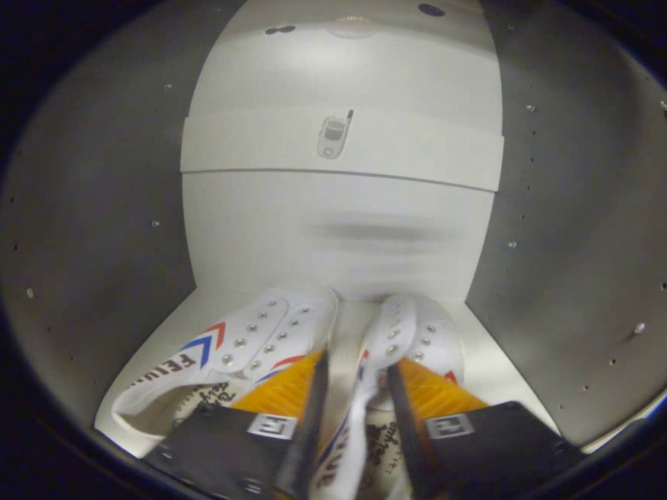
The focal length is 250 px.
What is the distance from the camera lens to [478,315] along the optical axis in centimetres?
23.1

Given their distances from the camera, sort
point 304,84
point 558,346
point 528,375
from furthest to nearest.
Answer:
1. point 304,84
2. point 528,375
3. point 558,346

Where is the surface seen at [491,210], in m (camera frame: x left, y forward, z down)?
(-0.164, 0.221, -0.050)

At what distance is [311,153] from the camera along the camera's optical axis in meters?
0.211

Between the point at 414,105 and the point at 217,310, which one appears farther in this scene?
the point at 217,310

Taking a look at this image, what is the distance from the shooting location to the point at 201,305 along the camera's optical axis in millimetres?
244

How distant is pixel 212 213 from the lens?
23.8 centimetres

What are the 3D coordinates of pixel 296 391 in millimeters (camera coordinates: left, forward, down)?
(19, 94, 72)

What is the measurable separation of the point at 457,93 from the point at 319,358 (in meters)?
0.289

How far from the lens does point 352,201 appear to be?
0.745 feet

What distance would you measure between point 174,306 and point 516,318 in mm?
341

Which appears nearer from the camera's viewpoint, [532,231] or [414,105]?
[532,231]

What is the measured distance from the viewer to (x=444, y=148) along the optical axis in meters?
0.201

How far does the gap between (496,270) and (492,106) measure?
0.665ft

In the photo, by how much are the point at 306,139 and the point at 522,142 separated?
0.663ft

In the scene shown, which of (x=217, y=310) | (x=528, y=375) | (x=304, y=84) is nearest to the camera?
(x=528, y=375)

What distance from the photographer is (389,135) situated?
201 mm

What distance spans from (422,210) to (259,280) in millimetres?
191

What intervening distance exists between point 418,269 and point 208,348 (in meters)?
0.214

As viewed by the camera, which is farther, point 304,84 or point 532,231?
point 304,84

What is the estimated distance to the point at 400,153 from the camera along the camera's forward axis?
206 millimetres

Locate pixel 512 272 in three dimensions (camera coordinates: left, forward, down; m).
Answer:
(-0.161, 0.184, 0.023)

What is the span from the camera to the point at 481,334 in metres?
0.204
